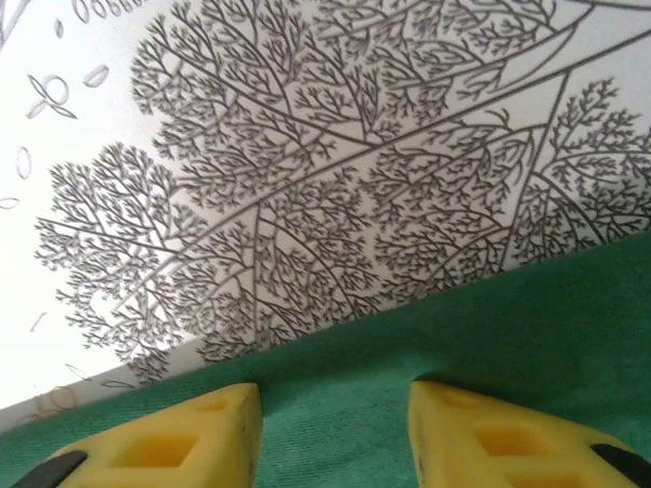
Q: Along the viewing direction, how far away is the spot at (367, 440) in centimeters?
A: about 9.6 centimeters
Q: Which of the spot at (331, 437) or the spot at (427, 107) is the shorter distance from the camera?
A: the spot at (427, 107)
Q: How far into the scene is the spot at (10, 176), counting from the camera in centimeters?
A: about 10.0 centimeters
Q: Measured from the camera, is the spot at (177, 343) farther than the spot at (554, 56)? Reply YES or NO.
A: YES
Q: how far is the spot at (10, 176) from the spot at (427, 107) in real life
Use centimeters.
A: about 9.7 centimeters
